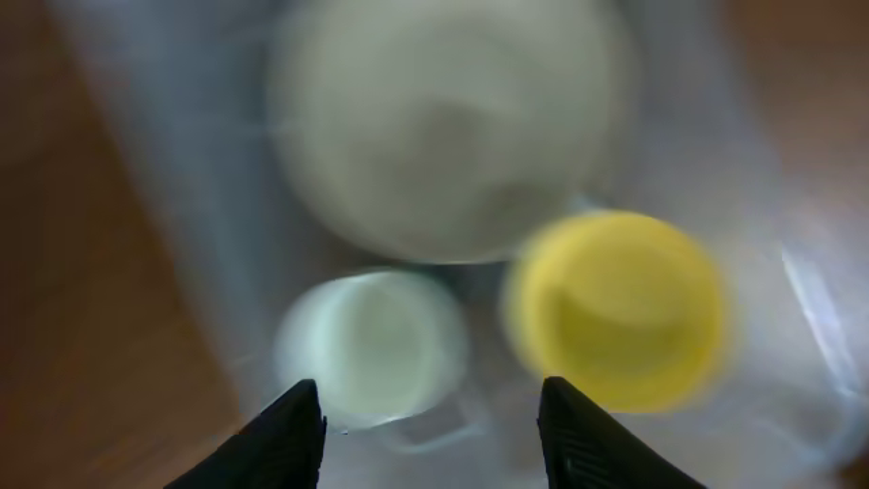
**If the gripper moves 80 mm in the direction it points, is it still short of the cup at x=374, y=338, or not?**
Yes.

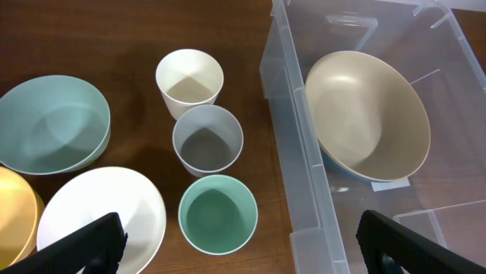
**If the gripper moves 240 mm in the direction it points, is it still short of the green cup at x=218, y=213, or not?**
No.

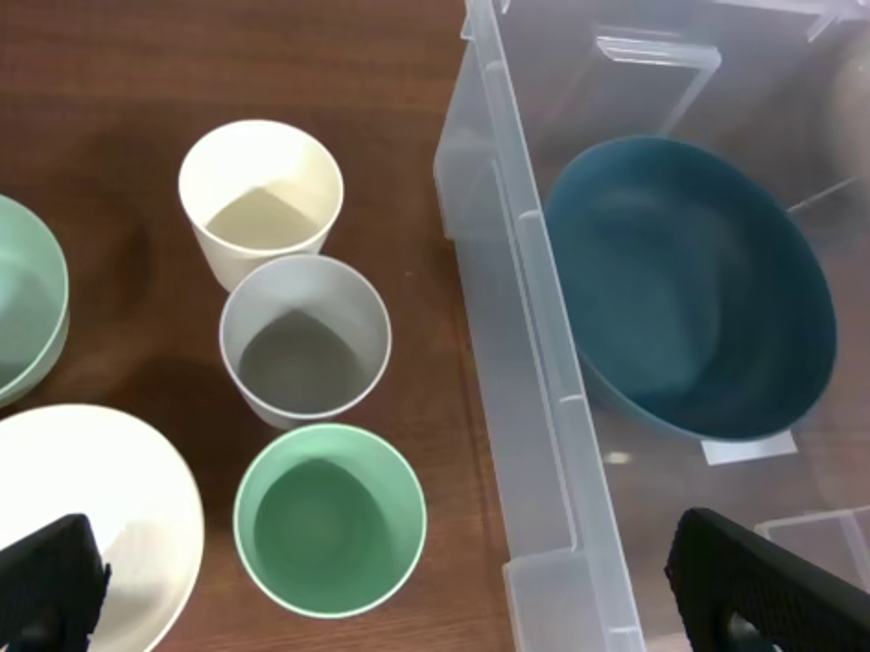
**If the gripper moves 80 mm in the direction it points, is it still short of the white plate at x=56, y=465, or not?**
Yes.

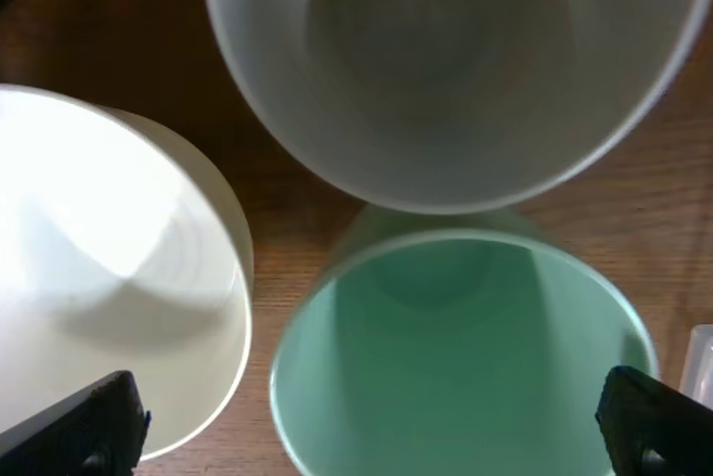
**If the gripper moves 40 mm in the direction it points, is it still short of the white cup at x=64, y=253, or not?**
Yes.

